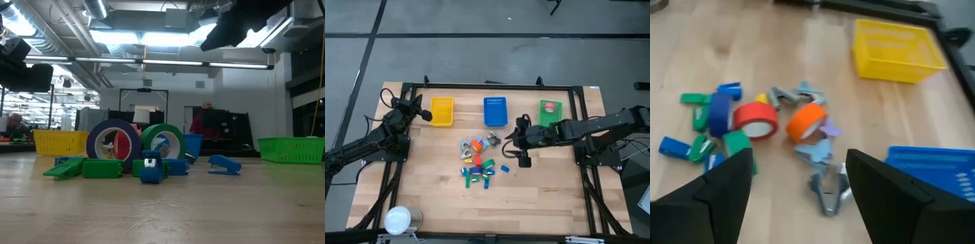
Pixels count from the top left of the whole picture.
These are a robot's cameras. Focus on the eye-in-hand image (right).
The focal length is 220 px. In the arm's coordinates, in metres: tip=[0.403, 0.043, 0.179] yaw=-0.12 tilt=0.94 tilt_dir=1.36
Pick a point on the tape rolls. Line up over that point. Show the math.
Tape rolls: at (754, 119)
Going straight down, the gripper lands at: (769, 221)
Gap right in the picture ≈ -0.029 m
Gap up in the picture ≈ 0.107 m
Picture right, in the arm's axes = (cos(yaw), sin(yaw)) = (cos(-0.12), sin(-0.12)) = (0.993, -0.120)
Picture up, in the arm's axes = (-sin(yaw), cos(yaw)) = (0.120, 0.993)
Move = gap right × picture right + gap up × picture up = -0.029 × (0.993, -0.120) + 0.107 × (0.120, 0.993) = (-0.016, 0.110) m
Target = tip + move = (0.403, 0.043) + (-0.016, 0.110) = (0.387, 0.153) m
Distance to move = √((-0.016)² + 0.110²) = 0.111 m
Lined up to begin with (within 0.02 m)? 0.111 ≥ 0.02, so no
